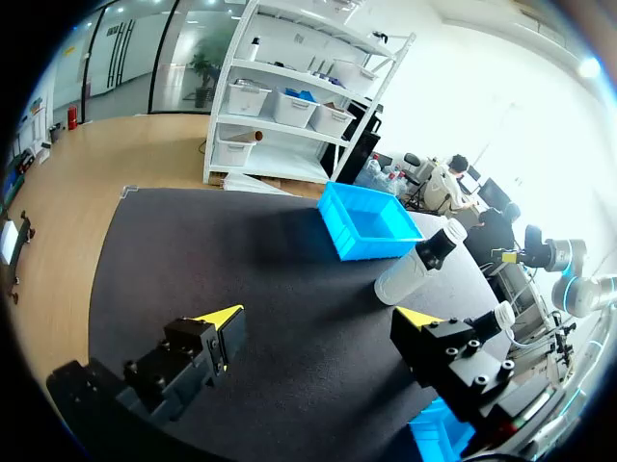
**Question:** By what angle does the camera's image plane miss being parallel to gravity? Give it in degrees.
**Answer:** 42°

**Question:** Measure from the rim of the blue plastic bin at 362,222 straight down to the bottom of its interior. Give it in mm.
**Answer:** 65 mm

